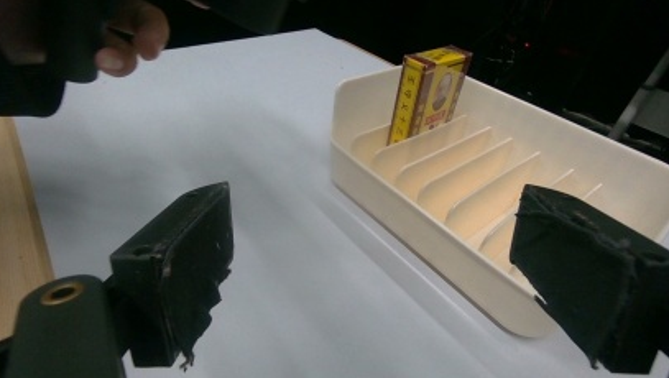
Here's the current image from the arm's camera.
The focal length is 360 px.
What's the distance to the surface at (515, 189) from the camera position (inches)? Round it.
I'd estimate 12 in.
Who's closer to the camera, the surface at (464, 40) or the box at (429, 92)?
The box at (429, 92) sits closer.
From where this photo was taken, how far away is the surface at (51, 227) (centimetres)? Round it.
Close to 27 cm.
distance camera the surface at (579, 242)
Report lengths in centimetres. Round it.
Somewhere near 7 cm.
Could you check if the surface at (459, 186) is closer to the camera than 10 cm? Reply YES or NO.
NO
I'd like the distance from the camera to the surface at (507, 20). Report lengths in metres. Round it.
Looks like 1.80 m.
